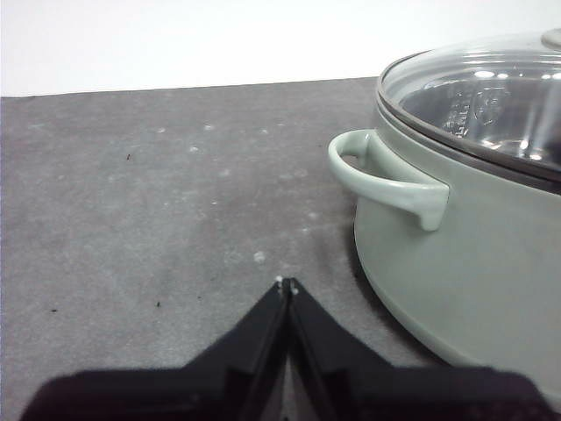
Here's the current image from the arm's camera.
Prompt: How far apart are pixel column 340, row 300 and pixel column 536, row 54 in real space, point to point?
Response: 24.5 cm

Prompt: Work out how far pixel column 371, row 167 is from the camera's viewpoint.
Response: 22.8 cm

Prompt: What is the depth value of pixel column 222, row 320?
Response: 27.5 cm

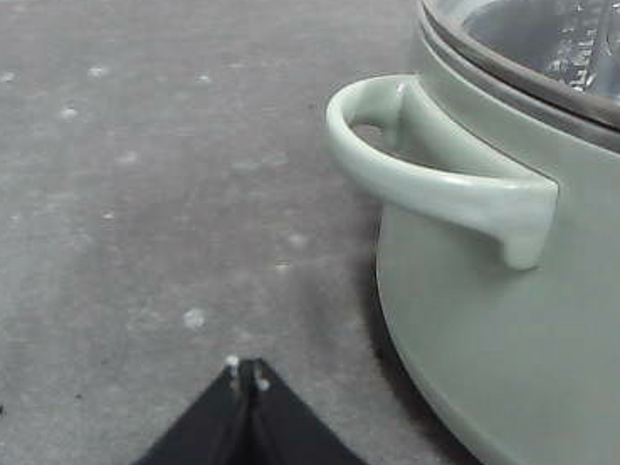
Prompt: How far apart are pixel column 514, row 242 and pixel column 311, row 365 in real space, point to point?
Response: 13.5 cm

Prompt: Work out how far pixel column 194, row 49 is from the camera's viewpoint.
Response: 59.3 cm

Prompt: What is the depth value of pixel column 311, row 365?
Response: 30.6 cm

